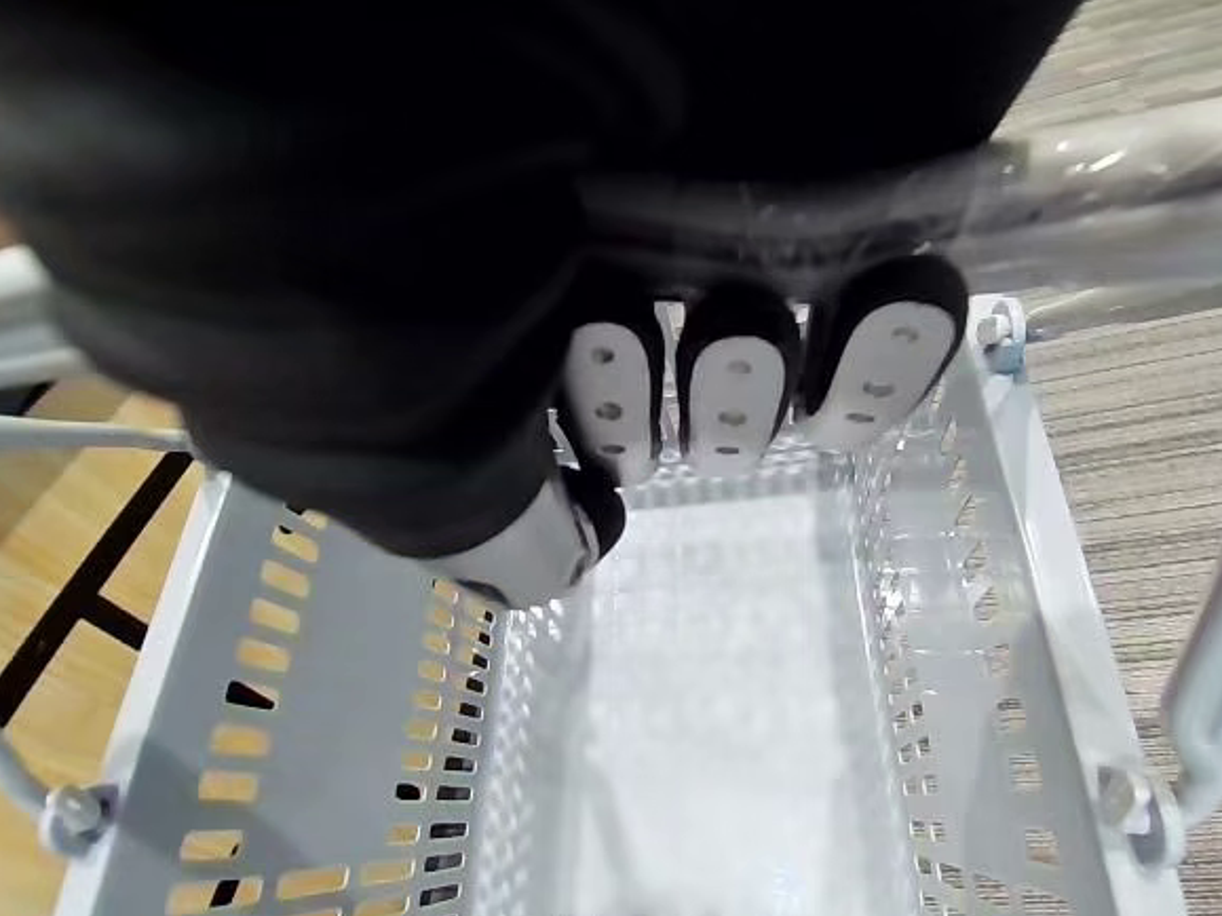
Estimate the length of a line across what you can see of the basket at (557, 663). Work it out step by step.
Real size ≈ 23.2 cm
Edges: (140, 663), (1113, 663)
Size in pixels = 1113 - 140 = 973 px
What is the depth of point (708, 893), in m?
0.308
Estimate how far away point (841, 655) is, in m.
0.341
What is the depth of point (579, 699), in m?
0.361
